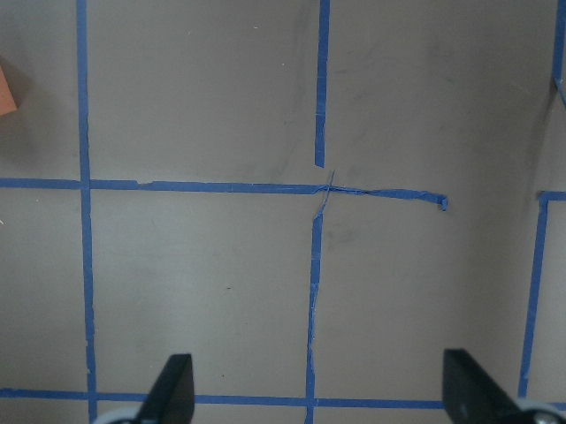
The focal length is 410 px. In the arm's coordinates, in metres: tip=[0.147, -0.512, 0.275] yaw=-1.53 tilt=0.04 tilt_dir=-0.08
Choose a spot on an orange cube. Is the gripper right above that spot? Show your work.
Orange cube: pixel (6, 101)
Going straight down, the gripper lands at: (297, 251)
Error right in the picture ~ -0.291 m
Error up in the picture ~ 0.162 m
Picture right, in the arm's axes = (cos(yaw), sin(yaw)) = (cos(-1.53), sin(-1.53)) = (0.041, -0.999)
Picture up, in the arm's axes = (-sin(yaw), cos(yaw)) = (0.999, 0.041)
Move = error right * picture right + error up * picture up = -0.291 * (0.041, -0.999) + 0.162 * (0.999, 0.041) = (0.150, 0.297) m
Goal = tip + move = (0.147, -0.512) + (0.150, 0.297) = (0.297, -0.215) m
Distance to move = sqrt(0.150**2 + 0.297**2) = 0.333 m
Lined up (within 0.02 m)? 0.333 >= 0.02, so no
